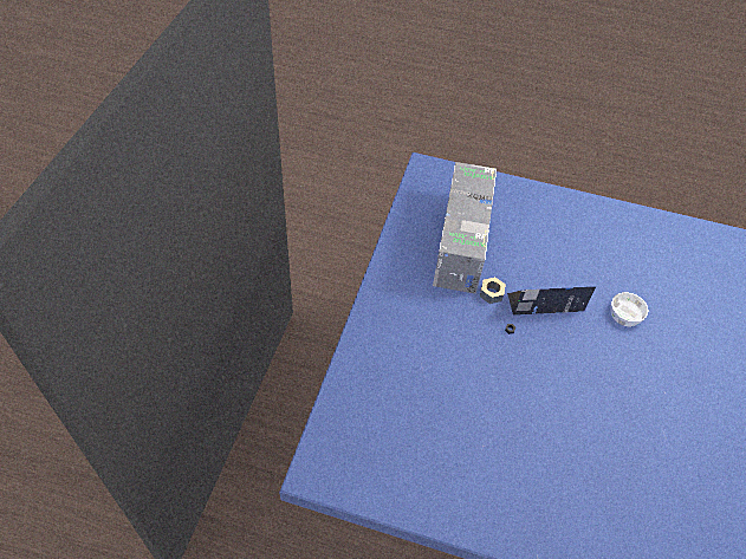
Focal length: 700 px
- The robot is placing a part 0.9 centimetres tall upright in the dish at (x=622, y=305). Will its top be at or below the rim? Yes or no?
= yes
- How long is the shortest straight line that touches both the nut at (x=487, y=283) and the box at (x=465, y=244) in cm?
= 0.6
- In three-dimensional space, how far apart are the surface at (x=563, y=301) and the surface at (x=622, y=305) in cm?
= 9.6
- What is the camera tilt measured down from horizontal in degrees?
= 52
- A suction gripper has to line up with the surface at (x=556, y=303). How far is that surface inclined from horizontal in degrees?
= 90
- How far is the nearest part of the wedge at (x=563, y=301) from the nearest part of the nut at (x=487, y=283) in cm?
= 0.6
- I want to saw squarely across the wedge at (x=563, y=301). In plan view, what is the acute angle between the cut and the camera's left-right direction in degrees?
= 81
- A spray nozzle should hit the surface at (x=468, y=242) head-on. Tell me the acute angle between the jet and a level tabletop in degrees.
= 90
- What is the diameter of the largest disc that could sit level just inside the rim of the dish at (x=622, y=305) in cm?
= 4.8
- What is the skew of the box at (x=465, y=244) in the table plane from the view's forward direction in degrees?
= 8
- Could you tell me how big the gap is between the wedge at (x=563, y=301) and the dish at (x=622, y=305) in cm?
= 3.4
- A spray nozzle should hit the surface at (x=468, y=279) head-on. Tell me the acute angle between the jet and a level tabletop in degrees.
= 0
